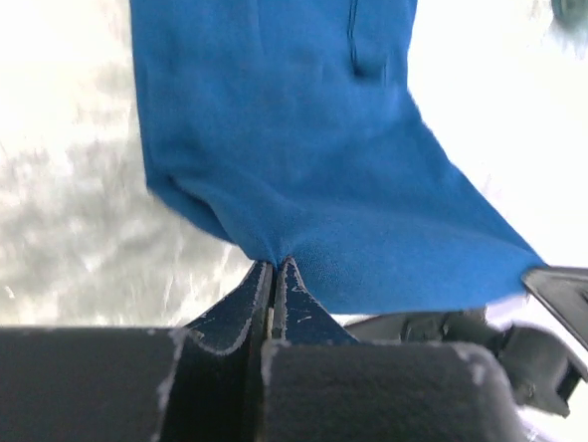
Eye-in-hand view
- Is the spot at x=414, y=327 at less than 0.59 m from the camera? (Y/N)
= Y
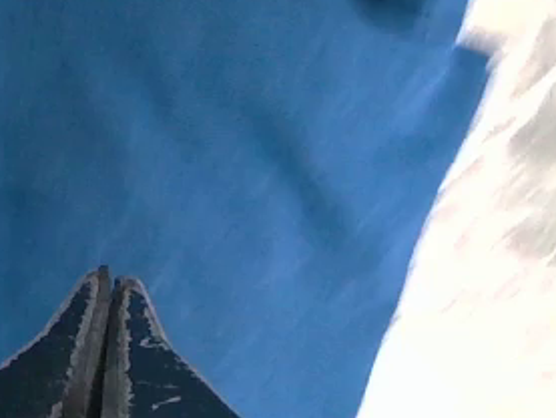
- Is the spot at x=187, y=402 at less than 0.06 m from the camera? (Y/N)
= N
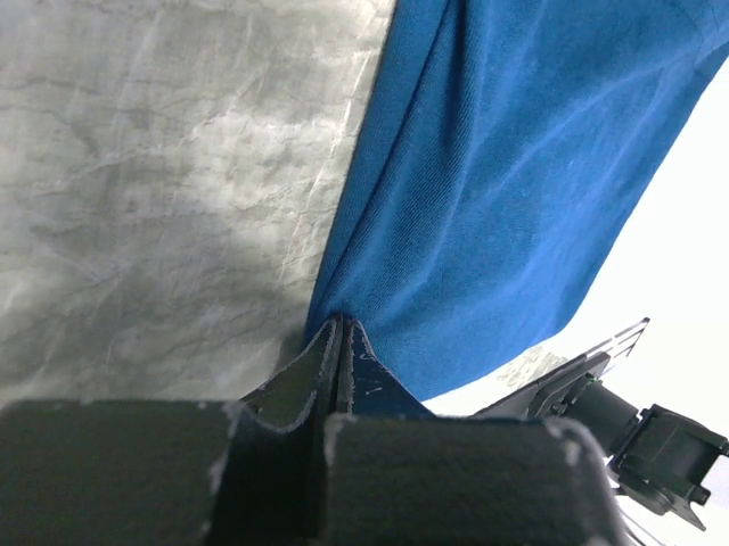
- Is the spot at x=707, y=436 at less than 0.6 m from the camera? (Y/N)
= Y
